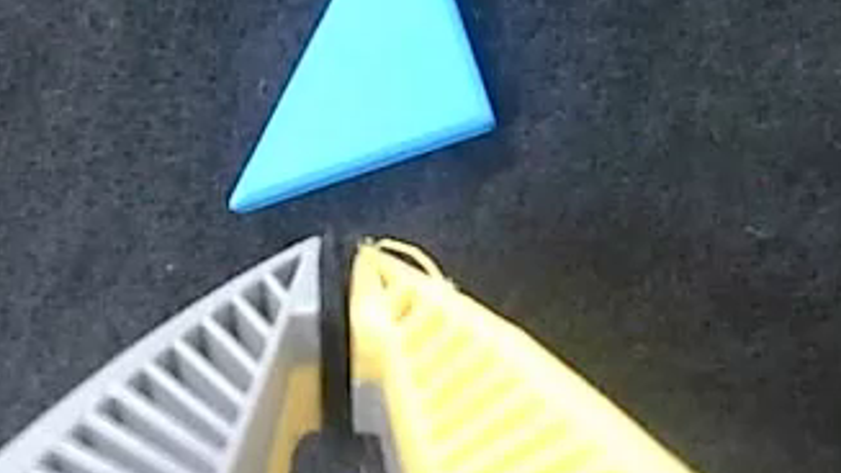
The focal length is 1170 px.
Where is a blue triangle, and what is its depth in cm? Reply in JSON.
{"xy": [374, 62], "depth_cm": 14.1}
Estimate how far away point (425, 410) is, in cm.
10.5
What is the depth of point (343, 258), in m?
0.14
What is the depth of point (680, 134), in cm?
13.9
